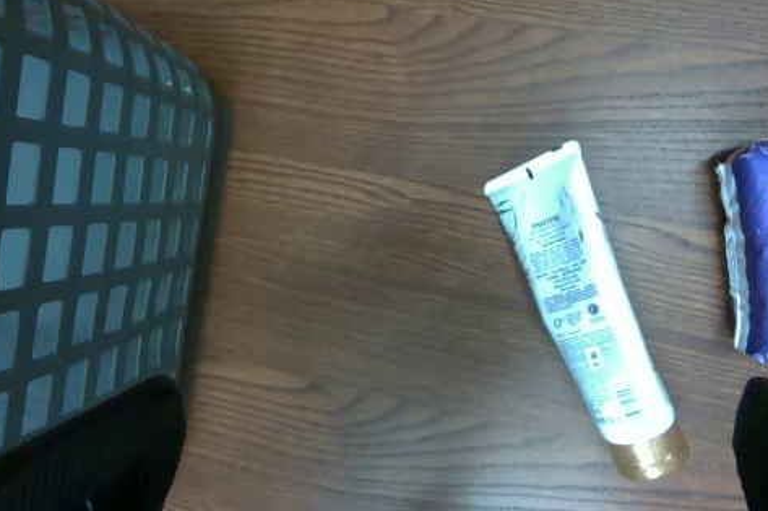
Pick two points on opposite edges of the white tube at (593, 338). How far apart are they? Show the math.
Actual size ≈ 21.3 cm
Endpoints: (529, 161), (643, 477)
Size in the image = √((643 − 529)² + (477 − 161)²) = 336 px
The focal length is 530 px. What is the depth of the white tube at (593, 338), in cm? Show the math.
Depth = focal length × actual size ÷ size in the image = 530 × 21.3 ÷ 336 = 33.6 cm
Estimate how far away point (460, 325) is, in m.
0.39
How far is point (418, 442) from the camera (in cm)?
39.2
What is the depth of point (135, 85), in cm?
27.6
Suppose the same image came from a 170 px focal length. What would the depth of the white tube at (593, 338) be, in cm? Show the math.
Depth = focal length × actual size ÷ size in the image = 170 × 21.3 ÷ 336 = 10.8 cm
